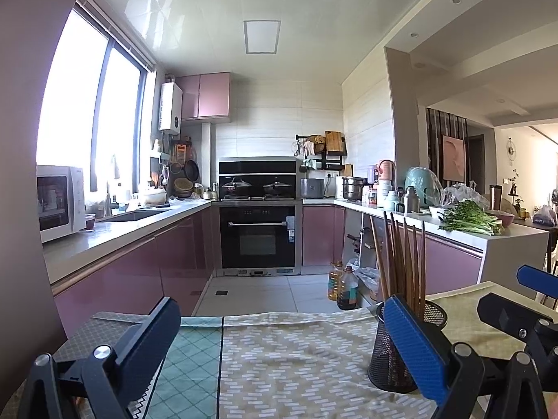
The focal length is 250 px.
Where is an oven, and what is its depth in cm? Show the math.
Position in the image: (260, 236)
Edge pixels: (215, 238), (301, 238)
Size in the image = 301 - 215 = 86 px
Real size ≈ 85.2 cm
Distance from the camera = focal length * real size / size in the image = 250 * 85.2 / 86 = 247.7 cm
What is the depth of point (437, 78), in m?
2.267
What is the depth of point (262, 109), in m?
2.817
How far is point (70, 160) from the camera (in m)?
1.089
